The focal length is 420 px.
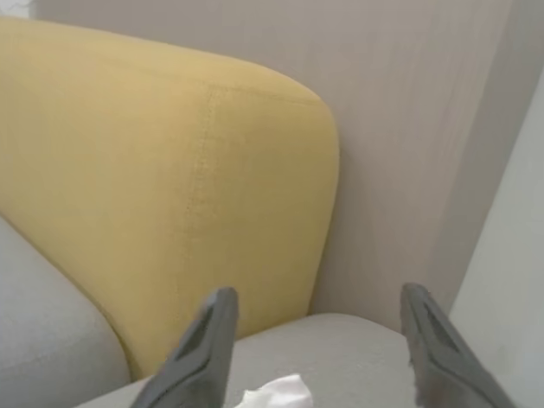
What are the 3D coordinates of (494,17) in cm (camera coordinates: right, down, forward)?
(28.8, -24.2, 55.0)

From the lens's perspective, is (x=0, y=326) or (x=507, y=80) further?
(x=507, y=80)

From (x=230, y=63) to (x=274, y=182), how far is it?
166 millimetres

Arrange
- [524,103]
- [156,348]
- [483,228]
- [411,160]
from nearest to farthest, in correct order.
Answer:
1. [156,348]
2. [411,160]
3. [524,103]
4. [483,228]

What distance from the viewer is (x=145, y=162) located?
0.54 meters

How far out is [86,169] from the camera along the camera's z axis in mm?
646

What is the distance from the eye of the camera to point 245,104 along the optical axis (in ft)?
1.76

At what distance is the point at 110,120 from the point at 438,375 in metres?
0.59

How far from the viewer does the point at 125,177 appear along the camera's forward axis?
0.57 meters

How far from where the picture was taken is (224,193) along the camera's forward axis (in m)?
0.53

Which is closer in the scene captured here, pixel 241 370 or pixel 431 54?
pixel 241 370

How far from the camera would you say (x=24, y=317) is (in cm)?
51.8

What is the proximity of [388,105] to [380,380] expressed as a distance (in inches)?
16.27

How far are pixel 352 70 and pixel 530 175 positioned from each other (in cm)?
38.5

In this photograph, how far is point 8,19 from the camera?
1.11 metres

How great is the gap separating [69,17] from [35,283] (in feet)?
3.40

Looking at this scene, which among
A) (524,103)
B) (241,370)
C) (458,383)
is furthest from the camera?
(524,103)

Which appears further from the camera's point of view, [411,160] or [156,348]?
[411,160]

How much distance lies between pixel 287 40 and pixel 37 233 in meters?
0.56

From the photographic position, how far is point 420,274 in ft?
2.09

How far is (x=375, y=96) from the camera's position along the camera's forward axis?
2.221 feet

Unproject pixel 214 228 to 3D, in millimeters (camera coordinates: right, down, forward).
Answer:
(-69, 31, 534)

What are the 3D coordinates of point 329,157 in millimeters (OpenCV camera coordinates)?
(90, -70, 655)
